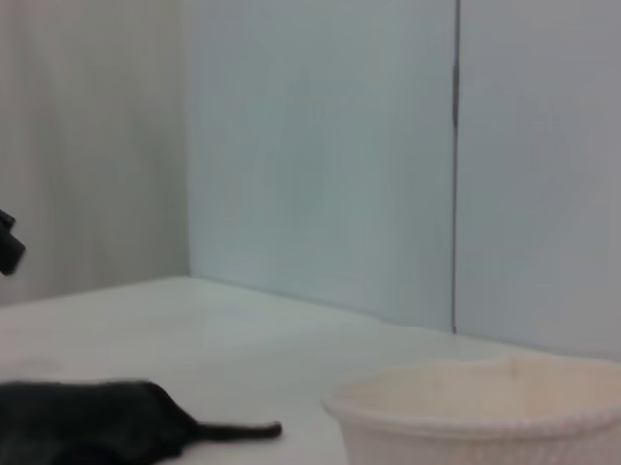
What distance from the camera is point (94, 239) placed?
44.93 inches

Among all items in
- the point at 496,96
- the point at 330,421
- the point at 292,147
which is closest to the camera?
the point at 330,421

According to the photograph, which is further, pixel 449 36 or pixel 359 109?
pixel 359 109

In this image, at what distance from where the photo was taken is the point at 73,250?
1.191 meters

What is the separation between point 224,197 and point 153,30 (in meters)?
0.322

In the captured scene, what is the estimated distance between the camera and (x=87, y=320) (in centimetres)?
66.6

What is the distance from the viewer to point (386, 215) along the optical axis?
63.0 centimetres

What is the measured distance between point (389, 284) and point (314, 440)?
0.259m

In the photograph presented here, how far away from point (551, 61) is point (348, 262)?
257 millimetres

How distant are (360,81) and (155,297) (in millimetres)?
309

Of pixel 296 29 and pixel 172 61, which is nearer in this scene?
pixel 296 29

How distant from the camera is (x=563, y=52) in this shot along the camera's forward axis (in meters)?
0.496

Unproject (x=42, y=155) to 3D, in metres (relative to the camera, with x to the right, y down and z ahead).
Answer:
(-0.446, -0.128, 1.220)

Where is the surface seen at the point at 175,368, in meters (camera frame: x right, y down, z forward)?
(-0.097, 0.098, 0.524)

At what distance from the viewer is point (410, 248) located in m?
0.616

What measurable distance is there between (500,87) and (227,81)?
32.3cm

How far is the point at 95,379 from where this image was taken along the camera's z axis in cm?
50.3

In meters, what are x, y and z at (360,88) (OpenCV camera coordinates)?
(0.044, -0.125, 0.629)

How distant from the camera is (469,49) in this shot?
0.548m

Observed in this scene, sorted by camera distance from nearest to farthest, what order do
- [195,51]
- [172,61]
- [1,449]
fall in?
[1,449], [195,51], [172,61]

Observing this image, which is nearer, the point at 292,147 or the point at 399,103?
the point at 399,103

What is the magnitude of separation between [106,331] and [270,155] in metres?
0.233

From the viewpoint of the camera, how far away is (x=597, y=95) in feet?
1.591
